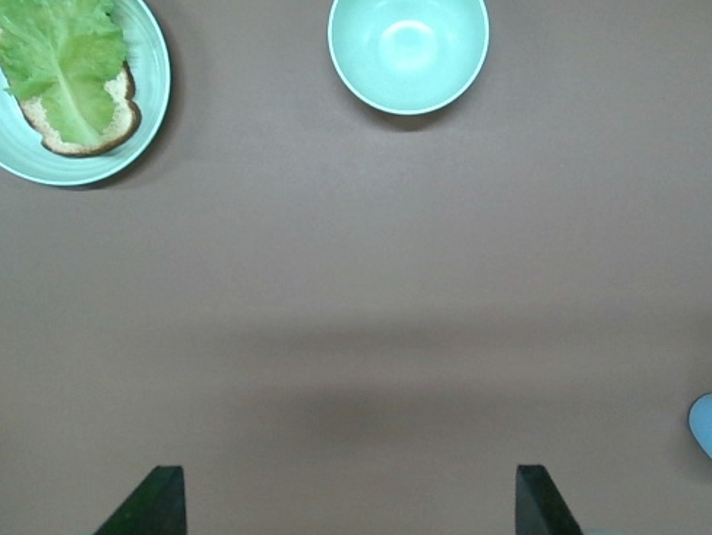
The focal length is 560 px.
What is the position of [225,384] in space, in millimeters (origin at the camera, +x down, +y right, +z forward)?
(117, -129, 566)

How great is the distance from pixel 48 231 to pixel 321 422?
0.324 m

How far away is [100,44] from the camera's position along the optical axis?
1.661ft

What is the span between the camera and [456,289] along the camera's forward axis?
0.545 meters

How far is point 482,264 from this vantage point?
21.32 inches

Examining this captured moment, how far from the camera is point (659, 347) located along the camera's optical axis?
542mm

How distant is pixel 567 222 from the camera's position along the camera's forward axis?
1.750ft

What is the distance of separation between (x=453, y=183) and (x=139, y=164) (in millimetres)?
300

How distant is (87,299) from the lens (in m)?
0.563

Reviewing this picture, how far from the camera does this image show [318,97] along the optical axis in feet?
1.748

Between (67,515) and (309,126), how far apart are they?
1.524 feet

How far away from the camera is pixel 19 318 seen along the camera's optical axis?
0.568 metres

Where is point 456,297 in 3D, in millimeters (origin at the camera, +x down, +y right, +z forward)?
(30, 98, 546)

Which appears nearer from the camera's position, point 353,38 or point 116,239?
point 353,38

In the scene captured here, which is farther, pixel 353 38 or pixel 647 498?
pixel 647 498

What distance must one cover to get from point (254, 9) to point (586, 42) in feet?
1.027

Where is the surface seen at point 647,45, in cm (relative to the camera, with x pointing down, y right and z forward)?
(-21.0, 27.6, 51.3)

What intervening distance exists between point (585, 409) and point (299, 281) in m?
0.313

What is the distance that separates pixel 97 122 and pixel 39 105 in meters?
0.056

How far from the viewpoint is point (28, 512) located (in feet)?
1.935
